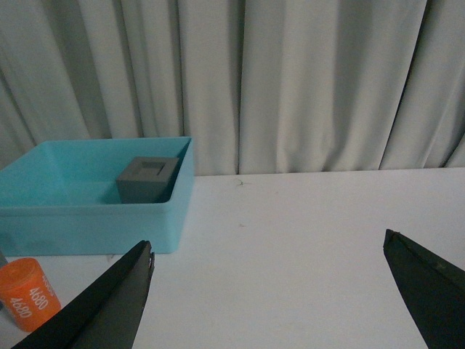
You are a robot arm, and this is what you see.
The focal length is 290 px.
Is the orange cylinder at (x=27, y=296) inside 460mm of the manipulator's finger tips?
Yes
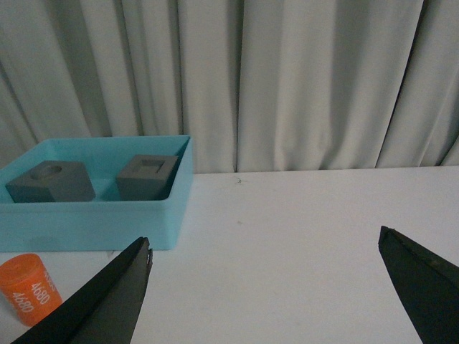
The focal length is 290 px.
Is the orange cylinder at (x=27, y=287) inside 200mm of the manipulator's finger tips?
No
